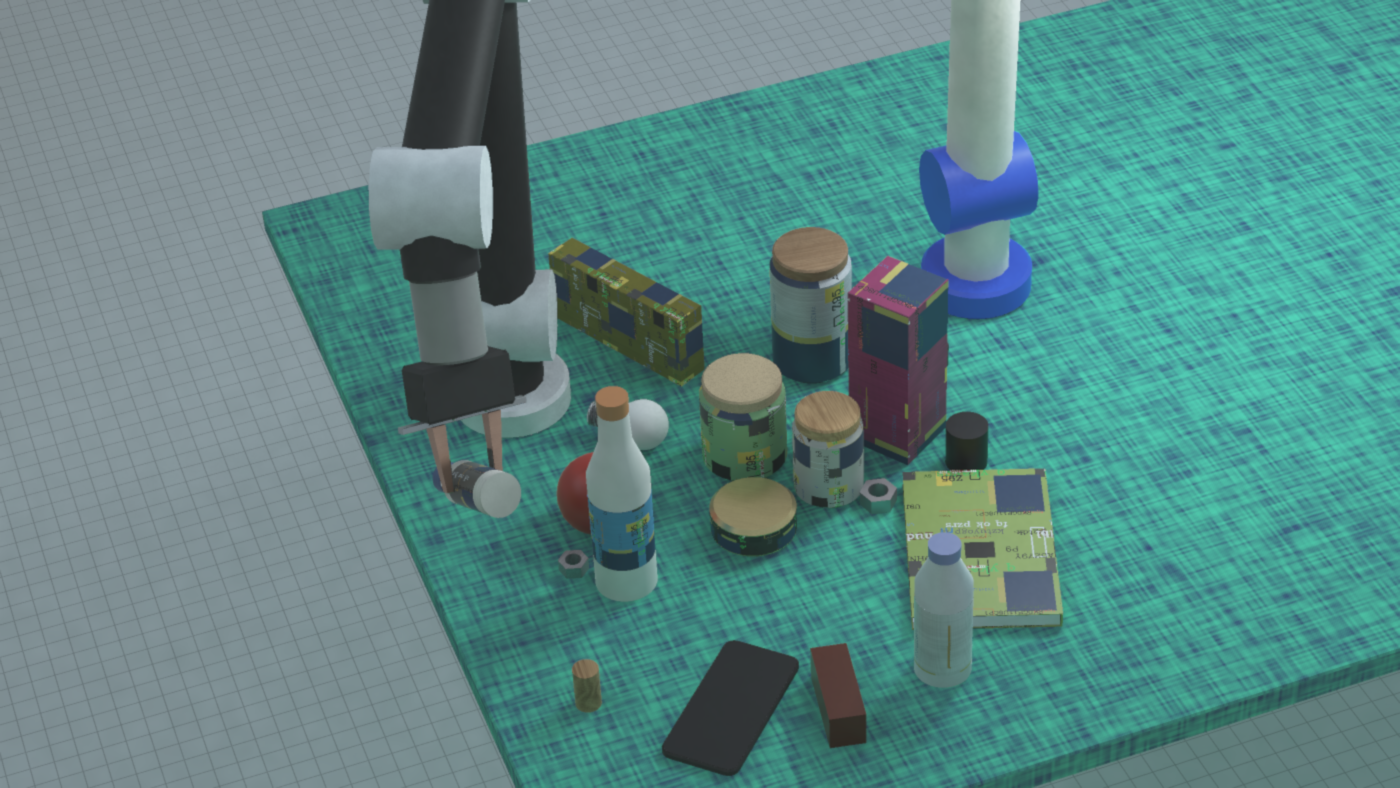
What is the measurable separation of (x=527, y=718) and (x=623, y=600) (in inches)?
6.84

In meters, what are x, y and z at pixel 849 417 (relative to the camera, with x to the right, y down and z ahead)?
(0.145, 0.023, 2.843)

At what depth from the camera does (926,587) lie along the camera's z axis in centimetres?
263.4

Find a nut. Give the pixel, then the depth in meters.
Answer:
(573, 559), 2.846 meters

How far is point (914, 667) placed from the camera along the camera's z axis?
271.5 centimetres

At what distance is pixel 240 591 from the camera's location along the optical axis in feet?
13.364

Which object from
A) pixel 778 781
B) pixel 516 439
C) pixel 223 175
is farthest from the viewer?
pixel 223 175

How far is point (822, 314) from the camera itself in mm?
2981

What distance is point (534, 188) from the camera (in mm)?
3333

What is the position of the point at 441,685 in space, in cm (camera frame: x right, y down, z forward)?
(-34.6, 39.0, 391.6)

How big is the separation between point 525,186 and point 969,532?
55.2 centimetres

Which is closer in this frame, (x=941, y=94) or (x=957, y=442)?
(x=957, y=442)

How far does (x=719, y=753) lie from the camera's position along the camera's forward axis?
263.7 cm

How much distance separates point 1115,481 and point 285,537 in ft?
5.262

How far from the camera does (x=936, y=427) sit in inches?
116.63

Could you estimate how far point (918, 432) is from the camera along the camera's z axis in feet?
9.616

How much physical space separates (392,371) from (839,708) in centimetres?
71.1

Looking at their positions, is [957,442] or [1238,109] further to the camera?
[1238,109]

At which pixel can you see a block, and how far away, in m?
(838, 695), 2.646 m
